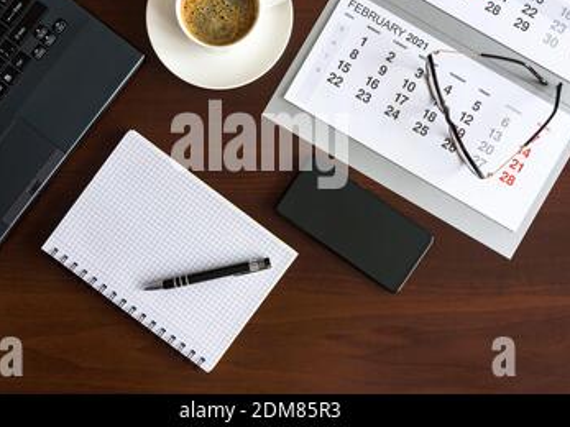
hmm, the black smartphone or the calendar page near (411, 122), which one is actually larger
The calendar page.
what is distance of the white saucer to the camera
127 cm.
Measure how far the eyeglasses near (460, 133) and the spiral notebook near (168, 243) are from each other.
33 cm.
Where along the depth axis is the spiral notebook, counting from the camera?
128 cm.
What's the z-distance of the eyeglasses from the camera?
129 cm.
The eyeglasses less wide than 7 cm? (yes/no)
No.
